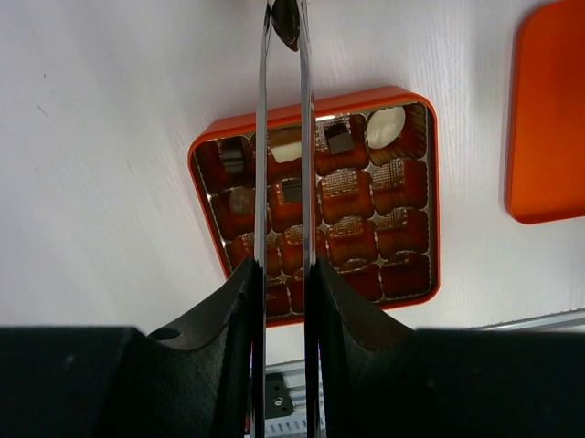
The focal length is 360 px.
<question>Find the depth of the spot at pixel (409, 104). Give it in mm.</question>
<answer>Estimated at 266 millimeters.</answer>
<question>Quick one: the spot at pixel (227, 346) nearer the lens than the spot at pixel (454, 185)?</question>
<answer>yes</answer>
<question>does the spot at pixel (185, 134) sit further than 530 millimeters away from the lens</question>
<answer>no</answer>
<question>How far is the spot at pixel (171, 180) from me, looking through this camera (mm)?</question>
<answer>The depth is 329 millimeters.</answer>
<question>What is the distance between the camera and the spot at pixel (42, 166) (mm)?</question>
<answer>The depth is 323 millimeters.</answer>
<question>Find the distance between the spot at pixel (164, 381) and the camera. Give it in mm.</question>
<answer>Somewhere near 41 millimeters.</answer>
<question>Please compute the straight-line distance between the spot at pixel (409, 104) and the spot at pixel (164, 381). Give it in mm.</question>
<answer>I'd say 269 millimeters.</answer>
